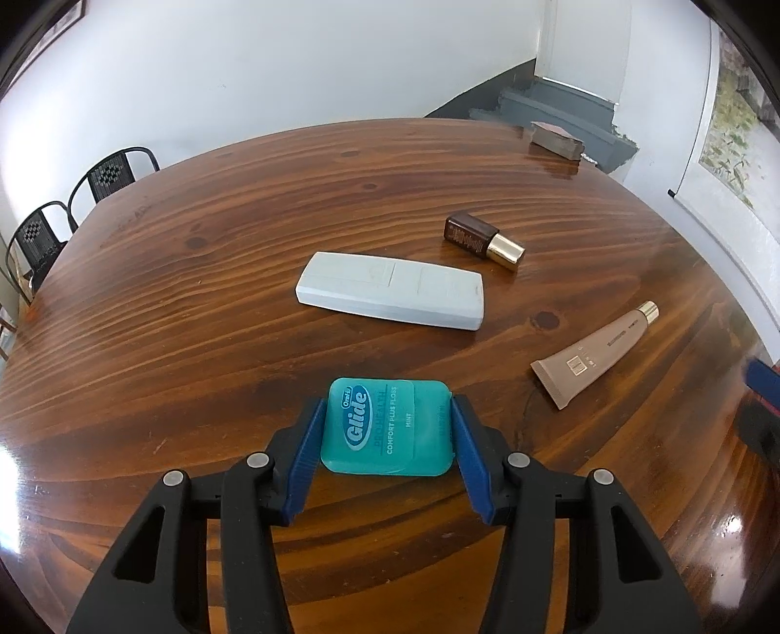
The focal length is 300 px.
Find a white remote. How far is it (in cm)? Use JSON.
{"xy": [390, 293], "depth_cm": 15.8}
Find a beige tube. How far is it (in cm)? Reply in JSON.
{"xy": [593, 354], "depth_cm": 14.1}
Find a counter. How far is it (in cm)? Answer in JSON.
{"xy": [195, 293], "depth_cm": 18.1}
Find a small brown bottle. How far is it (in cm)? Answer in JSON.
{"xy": [485, 242], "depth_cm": 19.0}
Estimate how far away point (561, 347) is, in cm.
15.5
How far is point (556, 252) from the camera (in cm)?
21.5
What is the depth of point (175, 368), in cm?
14.2
